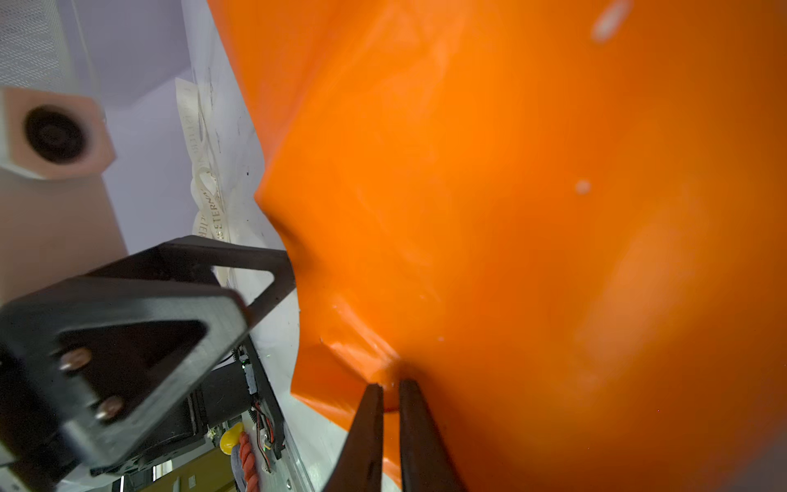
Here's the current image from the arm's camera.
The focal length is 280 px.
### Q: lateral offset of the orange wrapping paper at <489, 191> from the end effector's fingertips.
About 0.8 inches to the right, I think.

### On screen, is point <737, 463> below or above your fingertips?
Point <737, 463> appears below the fingertips in the photo.

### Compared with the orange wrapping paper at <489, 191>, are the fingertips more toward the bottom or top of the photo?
The fingertips are closer to the bottom edge than the orange wrapping paper at <489, 191>.

